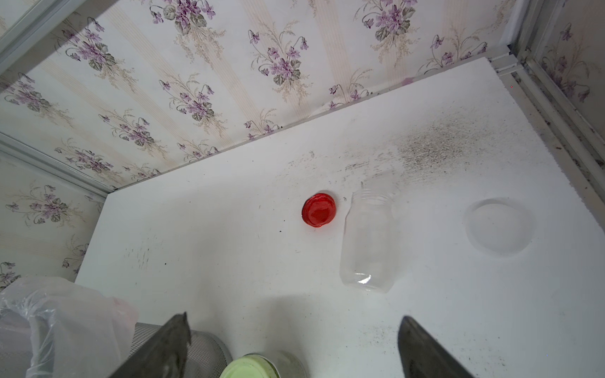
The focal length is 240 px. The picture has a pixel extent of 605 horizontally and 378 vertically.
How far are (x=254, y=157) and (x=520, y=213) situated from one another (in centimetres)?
49.3

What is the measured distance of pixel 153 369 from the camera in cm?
7.2

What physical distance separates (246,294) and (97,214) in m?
0.724

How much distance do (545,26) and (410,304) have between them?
49.9cm

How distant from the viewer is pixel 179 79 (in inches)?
20.37

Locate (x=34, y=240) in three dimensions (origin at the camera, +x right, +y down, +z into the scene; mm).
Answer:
(-764, 136, 634)

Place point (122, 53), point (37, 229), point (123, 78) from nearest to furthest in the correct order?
point (122, 53)
point (123, 78)
point (37, 229)

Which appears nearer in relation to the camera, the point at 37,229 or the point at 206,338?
the point at 206,338

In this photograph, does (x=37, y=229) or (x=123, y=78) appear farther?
(x=37, y=229)

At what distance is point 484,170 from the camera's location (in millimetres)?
377

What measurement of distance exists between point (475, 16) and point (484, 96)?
14.4 cm

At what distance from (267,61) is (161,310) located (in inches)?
21.34

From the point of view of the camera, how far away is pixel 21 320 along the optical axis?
0.239 metres

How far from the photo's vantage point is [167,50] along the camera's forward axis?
0.468 metres

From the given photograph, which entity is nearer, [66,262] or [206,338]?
[206,338]

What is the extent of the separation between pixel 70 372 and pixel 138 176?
2.359 feet

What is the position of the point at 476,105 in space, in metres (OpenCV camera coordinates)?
(0.299, -0.134, 0.429)

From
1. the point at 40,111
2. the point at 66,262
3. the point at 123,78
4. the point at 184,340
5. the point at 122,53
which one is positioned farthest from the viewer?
the point at 66,262

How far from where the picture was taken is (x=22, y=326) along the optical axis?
0.794 ft

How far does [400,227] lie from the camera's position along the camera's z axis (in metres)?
0.385

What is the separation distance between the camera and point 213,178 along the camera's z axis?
0.610 meters

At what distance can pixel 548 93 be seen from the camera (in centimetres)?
43.7

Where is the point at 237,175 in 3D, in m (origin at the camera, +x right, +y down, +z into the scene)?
(-0.162, -0.030, 0.582)
